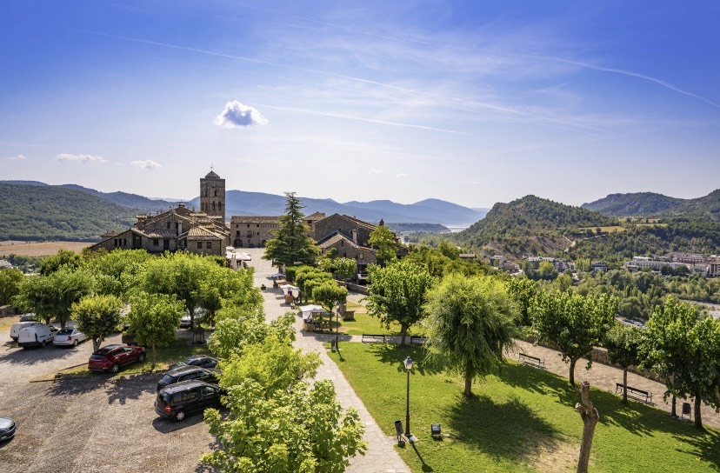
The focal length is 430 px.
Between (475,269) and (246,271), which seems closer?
(246,271)

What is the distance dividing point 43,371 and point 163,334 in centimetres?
775

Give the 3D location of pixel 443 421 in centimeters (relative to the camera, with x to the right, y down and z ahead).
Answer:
(392, 873, 2011)

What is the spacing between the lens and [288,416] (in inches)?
409

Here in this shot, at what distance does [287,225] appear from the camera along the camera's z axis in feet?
210

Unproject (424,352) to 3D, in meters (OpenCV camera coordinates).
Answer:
(4.68, 8.40, 30.78)

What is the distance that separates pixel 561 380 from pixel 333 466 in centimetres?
2385

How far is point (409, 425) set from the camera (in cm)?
1855

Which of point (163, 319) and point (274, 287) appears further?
point (274, 287)

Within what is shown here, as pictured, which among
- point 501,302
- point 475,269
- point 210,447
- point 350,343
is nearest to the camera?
point 210,447

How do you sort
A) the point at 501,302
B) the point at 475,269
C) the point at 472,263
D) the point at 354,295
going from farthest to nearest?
the point at 472,263 → the point at 475,269 → the point at 354,295 → the point at 501,302

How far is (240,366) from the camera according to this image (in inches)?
573

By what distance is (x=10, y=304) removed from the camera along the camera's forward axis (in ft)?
142

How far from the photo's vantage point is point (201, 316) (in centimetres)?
3238

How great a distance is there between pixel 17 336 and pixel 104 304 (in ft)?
33.2

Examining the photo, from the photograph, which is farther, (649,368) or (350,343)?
(350,343)

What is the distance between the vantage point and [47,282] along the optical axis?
1216 inches

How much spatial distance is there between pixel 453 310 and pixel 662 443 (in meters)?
11.1

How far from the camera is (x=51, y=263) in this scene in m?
46.4

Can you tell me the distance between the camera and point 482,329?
73.4 ft

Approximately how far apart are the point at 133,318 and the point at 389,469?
55.3ft

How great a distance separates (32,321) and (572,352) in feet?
132

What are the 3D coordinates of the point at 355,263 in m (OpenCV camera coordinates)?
(-0.68, 3.80, 60.94)
